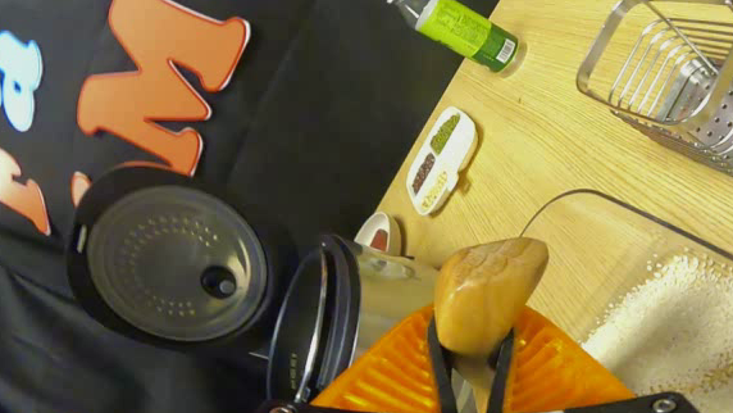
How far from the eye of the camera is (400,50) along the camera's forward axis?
2.274ft

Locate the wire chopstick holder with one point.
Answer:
[700,80]

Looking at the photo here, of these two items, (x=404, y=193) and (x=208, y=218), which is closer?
(x=208, y=218)

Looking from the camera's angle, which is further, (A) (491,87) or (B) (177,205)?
(A) (491,87)

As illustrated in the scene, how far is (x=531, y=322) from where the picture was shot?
124mm

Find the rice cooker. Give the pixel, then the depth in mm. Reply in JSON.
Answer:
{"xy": [329, 311], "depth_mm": 250}

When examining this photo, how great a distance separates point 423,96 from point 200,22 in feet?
1.501

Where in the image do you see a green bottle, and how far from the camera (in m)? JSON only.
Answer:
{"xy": [456, 26], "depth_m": 0.445}

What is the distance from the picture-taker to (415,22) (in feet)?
1.489

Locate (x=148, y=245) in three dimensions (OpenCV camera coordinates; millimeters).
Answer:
(-226, 57, 378)

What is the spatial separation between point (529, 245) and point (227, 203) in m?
0.348

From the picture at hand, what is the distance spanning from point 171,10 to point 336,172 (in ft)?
1.588

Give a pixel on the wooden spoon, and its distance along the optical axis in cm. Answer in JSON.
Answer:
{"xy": [485, 293], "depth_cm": 10.8}

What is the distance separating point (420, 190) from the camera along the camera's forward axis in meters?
0.629

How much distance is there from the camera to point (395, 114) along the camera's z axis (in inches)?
29.95

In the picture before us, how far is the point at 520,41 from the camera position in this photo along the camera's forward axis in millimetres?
480

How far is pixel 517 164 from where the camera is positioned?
43.3cm

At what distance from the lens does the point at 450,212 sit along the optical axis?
1.809ft

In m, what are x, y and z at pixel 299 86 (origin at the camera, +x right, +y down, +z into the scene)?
(-0.130, -0.241, 0.717)

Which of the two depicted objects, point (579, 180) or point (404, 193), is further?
point (404, 193)

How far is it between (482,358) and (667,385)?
6.76 inches
